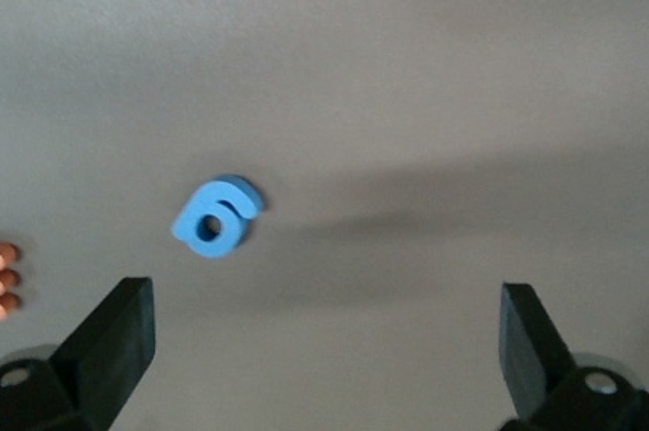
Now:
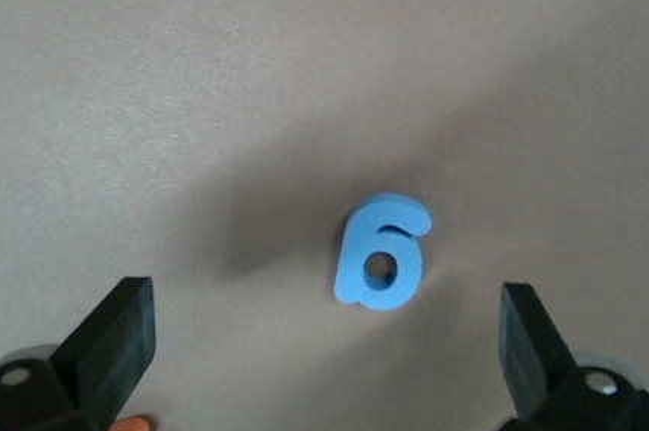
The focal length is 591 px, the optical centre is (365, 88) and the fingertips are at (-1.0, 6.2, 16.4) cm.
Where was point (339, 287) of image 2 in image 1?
[176, 227]
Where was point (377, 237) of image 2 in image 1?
[214, 205]
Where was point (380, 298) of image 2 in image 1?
[203, 247]
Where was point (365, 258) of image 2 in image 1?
[200, 216]
